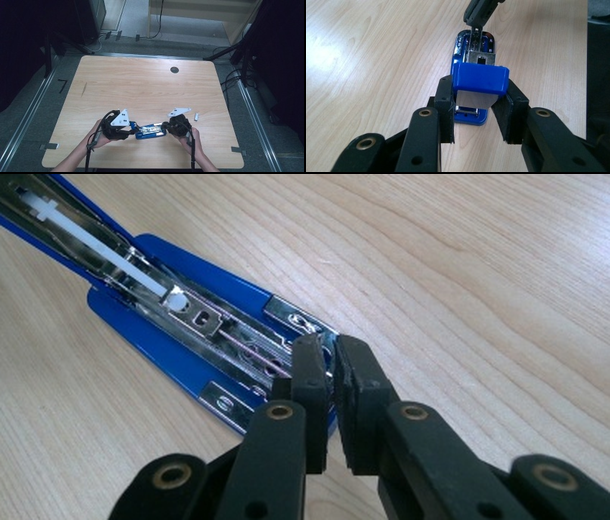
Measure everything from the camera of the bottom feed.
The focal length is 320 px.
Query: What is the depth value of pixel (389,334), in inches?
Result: About 5.6 inches.
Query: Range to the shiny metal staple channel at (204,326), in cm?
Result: 13.8 centimeters from the camera.
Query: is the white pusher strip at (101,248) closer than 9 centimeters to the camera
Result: No
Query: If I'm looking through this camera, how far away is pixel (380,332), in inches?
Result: Its depth is about 5.6 inches.
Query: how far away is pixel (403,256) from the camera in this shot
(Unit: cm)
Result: Somewhere near 15.5 centimeters.
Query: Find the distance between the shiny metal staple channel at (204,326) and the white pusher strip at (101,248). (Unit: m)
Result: About 0.053 meters apart.
